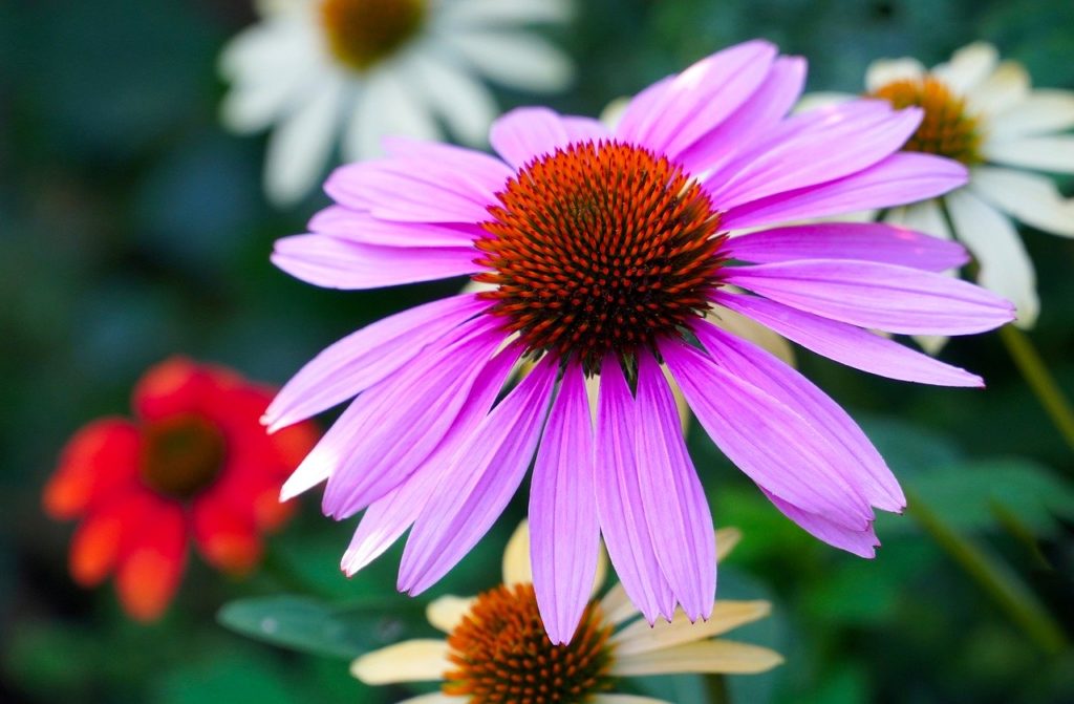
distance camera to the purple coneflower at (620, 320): 9.9 inches
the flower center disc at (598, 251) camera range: 10.1 inches
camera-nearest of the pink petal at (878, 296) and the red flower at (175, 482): The pink petal
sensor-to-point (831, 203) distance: 9.8 inches
